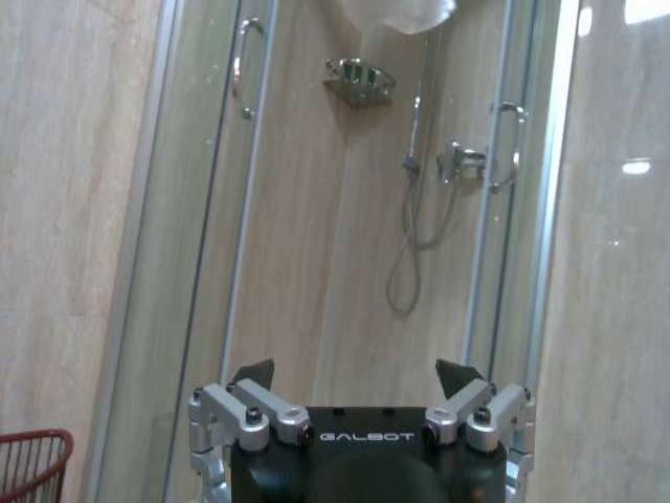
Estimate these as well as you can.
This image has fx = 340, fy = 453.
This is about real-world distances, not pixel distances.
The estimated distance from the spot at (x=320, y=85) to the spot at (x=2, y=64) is 97 centimeters.
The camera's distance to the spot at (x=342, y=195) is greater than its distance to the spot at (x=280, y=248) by 23 centimeters.
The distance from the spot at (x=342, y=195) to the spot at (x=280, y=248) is 39 centimeters.
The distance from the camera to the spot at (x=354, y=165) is 157 centimeters.
